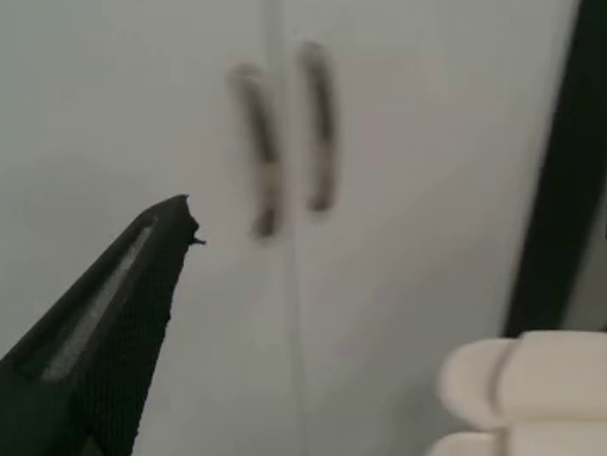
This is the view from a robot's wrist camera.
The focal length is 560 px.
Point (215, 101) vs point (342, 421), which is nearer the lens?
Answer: point (215, 101)
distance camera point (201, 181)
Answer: 259 mm
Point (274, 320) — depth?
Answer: 313 mm
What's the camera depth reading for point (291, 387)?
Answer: 338 mm
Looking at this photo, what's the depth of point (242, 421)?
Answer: 320 mm
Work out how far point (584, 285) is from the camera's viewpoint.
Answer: 672 mm
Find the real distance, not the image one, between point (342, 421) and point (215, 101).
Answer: 239 mm
